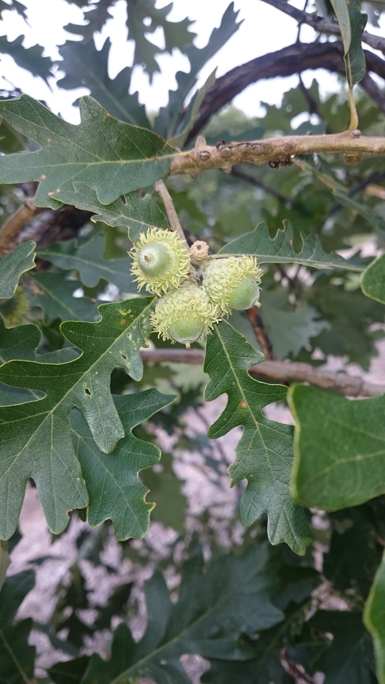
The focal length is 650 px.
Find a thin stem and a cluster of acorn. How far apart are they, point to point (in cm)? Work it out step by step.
Thin stem: pixel (170, 210), depth: about 25.0 cm
Cluster of acorn: pixel (183, 285), depth: about 23.8 cm
Gap across the image: about 3.0 cm
Depth gap = 25.0 - 23.8 = 1.2 cm
Straight-line distance = sqrt(gap across the image^2 + depth gap^2) = sqrt(3.0^2 + 1.2^2) = 3.2 cm
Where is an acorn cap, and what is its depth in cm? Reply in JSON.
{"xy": [184, 315], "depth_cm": 22.9}
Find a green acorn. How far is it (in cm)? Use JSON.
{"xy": [159, 261], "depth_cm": 22.5}
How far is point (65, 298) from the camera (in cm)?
32.0
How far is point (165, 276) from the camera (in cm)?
23.0
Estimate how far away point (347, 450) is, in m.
0.178
